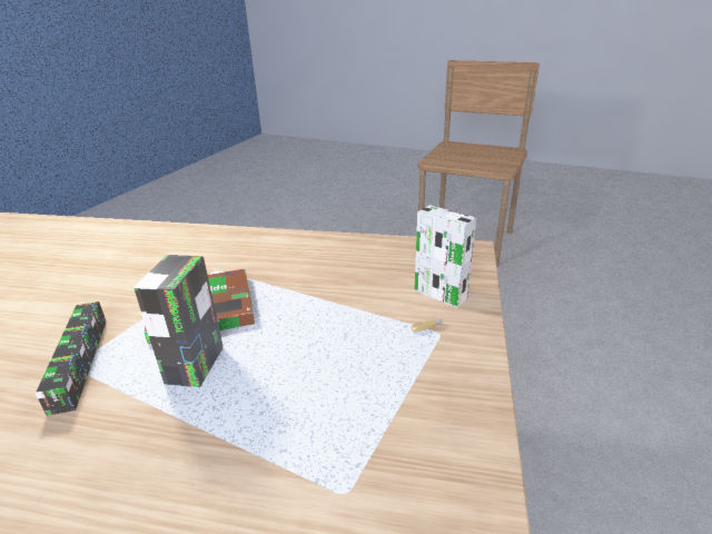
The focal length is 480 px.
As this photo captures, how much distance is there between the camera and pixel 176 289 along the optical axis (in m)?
0.621

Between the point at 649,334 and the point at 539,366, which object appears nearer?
the point at 539,366

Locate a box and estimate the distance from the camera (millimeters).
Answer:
(71, 359), 698 millimeters

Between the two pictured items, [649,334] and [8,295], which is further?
[649,334]

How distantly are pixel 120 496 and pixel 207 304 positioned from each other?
0.884 feet

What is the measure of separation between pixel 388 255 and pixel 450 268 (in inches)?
8.82

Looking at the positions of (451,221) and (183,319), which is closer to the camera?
(183,319)

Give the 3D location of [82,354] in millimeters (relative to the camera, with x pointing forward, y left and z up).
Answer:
(725, 415, -133)

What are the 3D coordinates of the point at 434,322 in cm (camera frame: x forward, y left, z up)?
(80.3, -13.2, -9.3)

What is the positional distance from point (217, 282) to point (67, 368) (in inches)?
11.67

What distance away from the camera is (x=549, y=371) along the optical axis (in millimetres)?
1654

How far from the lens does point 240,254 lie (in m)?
1.058

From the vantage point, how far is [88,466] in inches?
23.28

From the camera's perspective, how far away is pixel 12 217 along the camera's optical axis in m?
1.273

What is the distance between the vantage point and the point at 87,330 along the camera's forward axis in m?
0.758

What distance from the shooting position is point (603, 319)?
1.894 m

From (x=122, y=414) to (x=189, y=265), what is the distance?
0.742 feet

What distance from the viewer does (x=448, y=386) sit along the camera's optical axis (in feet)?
2.268
